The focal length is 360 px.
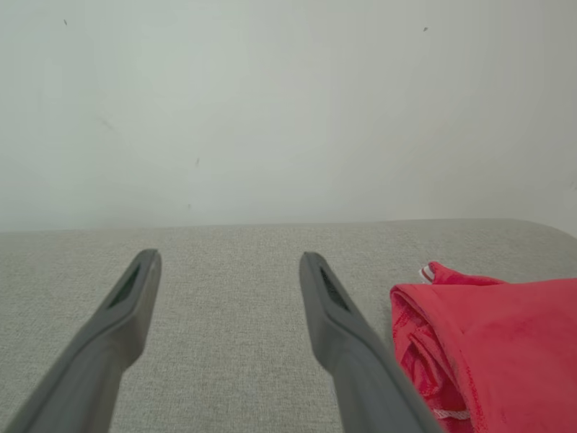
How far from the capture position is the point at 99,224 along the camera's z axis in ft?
2.249

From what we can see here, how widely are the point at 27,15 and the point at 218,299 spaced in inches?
21.59

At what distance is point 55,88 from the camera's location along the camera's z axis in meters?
0.544

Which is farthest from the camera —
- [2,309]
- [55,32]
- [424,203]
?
[424,203]

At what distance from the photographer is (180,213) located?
69.6cm

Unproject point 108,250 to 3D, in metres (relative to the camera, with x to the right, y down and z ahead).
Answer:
(-0.200, 0.039, 0.372)

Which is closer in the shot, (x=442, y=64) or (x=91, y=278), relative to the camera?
(x=91, y=278)

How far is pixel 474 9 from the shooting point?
552 millimetres

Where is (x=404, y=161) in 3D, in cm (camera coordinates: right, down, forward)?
(20.3, -9.8, 67.5)

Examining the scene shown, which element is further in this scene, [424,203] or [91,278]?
[424,203]

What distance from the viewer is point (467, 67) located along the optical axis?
596 mm

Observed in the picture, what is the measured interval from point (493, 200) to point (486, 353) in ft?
1.881

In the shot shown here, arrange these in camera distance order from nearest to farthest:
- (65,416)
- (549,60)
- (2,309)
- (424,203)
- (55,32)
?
(65,416) < (2,309) < (55,32) < (549,60) < (424,203)

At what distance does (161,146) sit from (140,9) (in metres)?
0.219

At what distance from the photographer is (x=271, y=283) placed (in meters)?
0.328

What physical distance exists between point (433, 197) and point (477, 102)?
0.595ft

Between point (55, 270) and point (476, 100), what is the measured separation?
663 mm

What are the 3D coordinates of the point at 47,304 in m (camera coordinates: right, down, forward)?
(-0.214, 0.079, 0.290)

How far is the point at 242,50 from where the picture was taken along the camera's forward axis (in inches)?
21.54

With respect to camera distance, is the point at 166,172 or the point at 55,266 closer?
the point at 55,266

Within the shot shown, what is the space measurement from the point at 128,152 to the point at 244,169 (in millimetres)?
215

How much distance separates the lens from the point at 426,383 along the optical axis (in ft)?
0.774

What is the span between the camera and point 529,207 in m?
0.748
